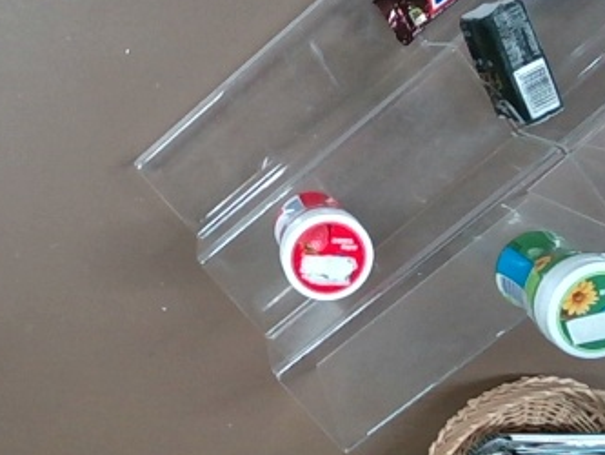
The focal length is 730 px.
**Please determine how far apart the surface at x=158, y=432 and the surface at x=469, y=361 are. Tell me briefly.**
27.3 cm

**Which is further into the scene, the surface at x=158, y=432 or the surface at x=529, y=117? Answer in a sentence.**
I'd go with the surface at x=158, y=432.

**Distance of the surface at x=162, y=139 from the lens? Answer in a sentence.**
The surface at x=162, y=139 sits about 56.5 cm away.

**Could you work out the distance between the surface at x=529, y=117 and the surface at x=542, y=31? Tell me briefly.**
roughly 15.7 cm

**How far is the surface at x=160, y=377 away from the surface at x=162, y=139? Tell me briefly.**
Looks like 20.5 cm.

